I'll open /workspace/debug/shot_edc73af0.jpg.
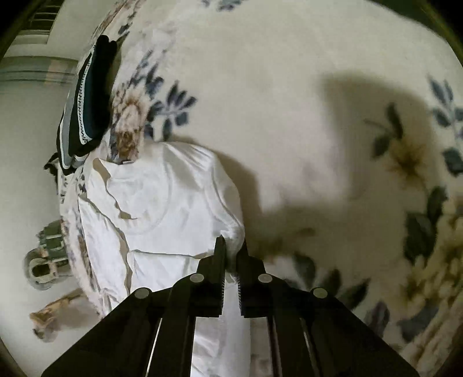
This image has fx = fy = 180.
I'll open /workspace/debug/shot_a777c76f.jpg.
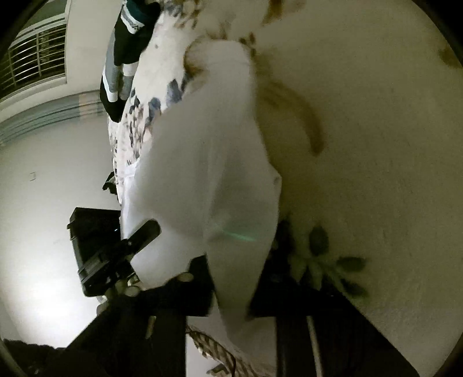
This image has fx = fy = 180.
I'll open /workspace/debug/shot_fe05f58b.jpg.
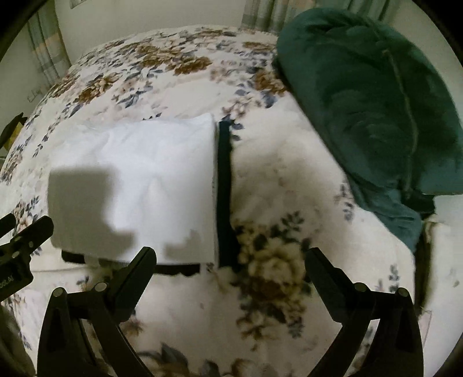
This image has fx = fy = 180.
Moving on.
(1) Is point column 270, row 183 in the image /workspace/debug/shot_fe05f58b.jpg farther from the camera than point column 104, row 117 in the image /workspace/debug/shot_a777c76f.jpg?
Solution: no
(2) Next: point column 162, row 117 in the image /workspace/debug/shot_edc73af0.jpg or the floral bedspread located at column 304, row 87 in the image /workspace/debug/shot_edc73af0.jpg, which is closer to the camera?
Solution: the floral bedspread located at column 304, row 87 in the image /workspace/debug/shot_edc73af0.jpg
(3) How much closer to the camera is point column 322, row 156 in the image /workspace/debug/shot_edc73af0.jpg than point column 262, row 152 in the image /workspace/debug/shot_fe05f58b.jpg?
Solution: 19.4 cm
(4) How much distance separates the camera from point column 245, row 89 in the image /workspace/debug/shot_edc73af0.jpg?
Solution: approx. 11.7 cm
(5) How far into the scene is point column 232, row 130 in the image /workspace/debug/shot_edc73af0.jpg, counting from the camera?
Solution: approx. 12.6 cm
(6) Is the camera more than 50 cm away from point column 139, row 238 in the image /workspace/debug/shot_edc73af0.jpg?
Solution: no
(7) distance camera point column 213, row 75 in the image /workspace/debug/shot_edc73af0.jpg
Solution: approx. 12.9 cm
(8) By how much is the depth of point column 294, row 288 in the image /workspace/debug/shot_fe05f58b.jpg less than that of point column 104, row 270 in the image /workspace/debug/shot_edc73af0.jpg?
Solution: 5.3 cm
